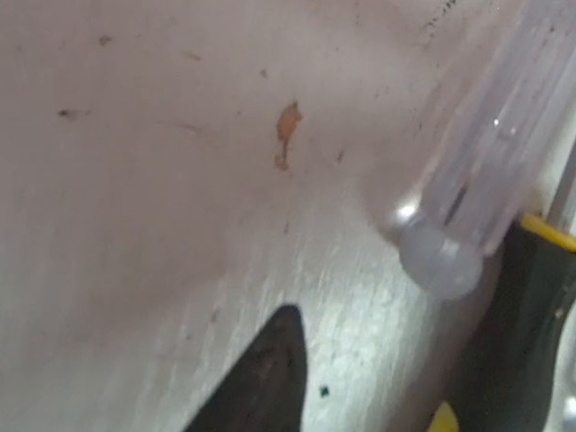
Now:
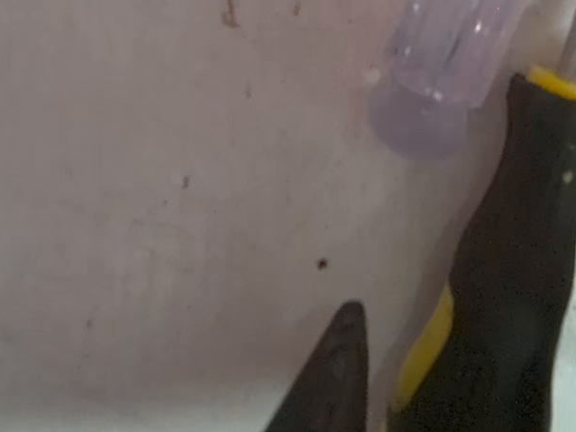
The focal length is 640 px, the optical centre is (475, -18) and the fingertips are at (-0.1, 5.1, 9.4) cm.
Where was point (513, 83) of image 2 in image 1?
[511, 228]
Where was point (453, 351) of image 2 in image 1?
out of view
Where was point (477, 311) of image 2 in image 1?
out of view
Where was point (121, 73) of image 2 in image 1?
[172, 209]
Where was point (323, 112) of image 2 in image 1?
[347, 250]
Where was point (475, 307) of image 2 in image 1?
[478, 430]
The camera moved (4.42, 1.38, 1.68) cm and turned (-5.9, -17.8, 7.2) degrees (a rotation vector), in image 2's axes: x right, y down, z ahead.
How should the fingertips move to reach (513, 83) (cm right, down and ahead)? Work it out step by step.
Same point in image 1: (511, 228)
Lens distortion: small
Corrected for the turn = (511, 228) rotated by (5.9, 17.8, -7.2) degrees = (744, 151)
Shift in x = 744 - 513 = 231 px
Pixels from centre = 744 - 475 = 269 px
Depth = (focal length · move right - pixels from centre · move ahead) / shift = (640 · 4.42 - 269 · 1.68) / 231 = (2828.8 - 451.92) / 231 = 2376.88 / 231 = 10.3 cm
Right of the camera = (x - centre x) · depth / focal length = (513 - 475) · 10.3 / 640 = 0.6 cm
Down from the camera = (y - centre y) · depth / focal length = (83 - (-18)) · 10.3 / 640 = 1.6 cm
From the fingertips = (right, down, depth) - fingertips = (0.6, 1.6, 10.3) - (-0.1, 5.1, 9.4) = (0.7, -3.5, 0.9) cm
Would closing now pinch that exact spot? no
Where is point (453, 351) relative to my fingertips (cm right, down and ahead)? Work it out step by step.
Same point in image 1: out of view, so can't triangulate
Depth by eye ≈ 9.6 cm
Right of the camera ≈ -0.3 cm
Down from the camera ≈ 5.2 cm
From the fingertips = (right, down, depth) - fingertips = (-0.3, 5.2, 9.6) - (-0.1, 5.1, 9.4) = (-0.2, 0.1, 0.2) cm
Would closing now pinch that exact spot? yes
